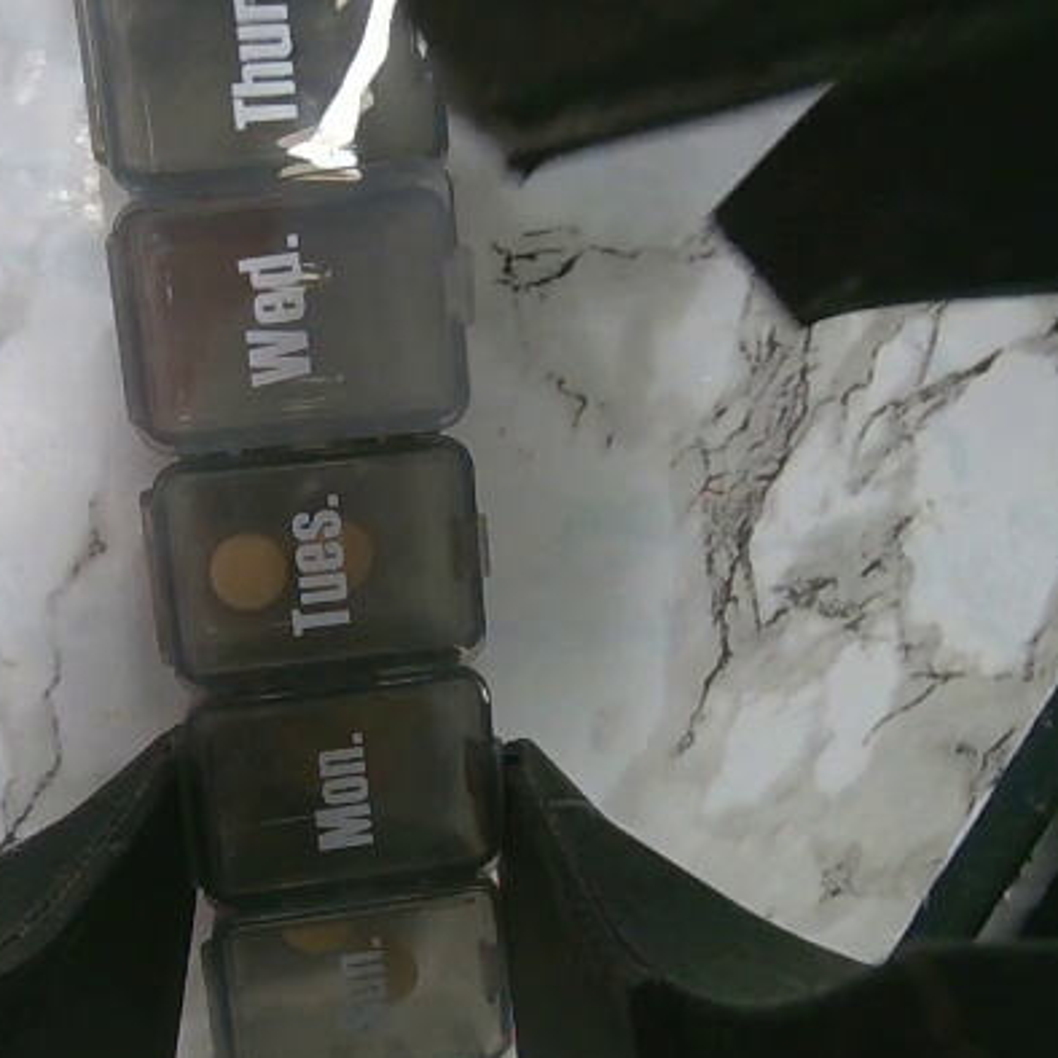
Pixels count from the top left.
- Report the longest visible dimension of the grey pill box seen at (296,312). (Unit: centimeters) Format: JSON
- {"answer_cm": 4.0}
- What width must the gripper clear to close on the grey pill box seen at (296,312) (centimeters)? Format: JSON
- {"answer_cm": 2.8}
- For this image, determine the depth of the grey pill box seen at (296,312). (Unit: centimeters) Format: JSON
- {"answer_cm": 11.9}
